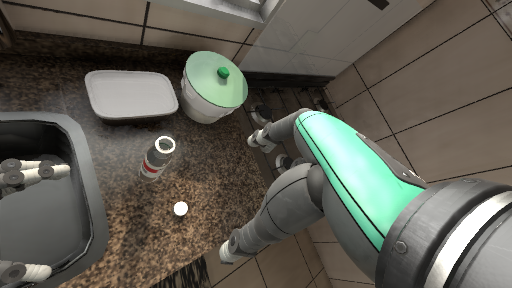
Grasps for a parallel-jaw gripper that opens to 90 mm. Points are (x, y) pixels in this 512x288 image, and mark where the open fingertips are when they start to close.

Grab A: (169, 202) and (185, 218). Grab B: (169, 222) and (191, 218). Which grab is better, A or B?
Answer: A

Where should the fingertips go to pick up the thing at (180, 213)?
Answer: [[174, 198], [183, 219]]

